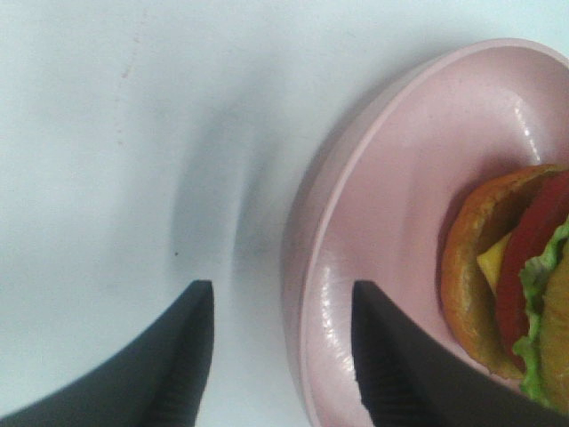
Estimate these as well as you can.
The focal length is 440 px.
Query: What side-to-side motion aligns the claw with the burger? Measure in cm.
Result: 9.0 centimeters right
Query: Tell me whether the pink plate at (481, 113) is left or right of the end effector.
Result: right
Query: Vertically, in the tool's frame, how far is it from the tool tip's line to the pink plate? Measure in cm.
Result: 3.3 centimeters up
Query: After a 20 centimeters push forward along its pointing axis, is the end effector still shy of the pink plate? Yes or no?
Result: no
Query: What's the approach distance from the fingertips to the burger? Measure in cm.
Result: 5.5 centimeters
